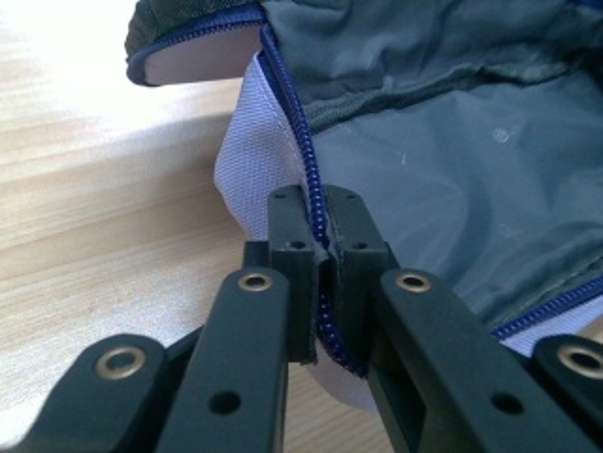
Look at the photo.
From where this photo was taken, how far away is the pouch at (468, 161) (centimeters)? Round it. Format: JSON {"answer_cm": 19}
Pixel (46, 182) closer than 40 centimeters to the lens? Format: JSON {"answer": true}
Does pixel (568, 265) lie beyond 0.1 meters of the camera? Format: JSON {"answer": true}
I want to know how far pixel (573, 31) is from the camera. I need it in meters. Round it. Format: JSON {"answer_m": 0.20}
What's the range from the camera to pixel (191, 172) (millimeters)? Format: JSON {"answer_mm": 212}
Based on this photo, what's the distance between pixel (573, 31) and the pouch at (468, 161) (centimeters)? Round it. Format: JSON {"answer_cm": 9}
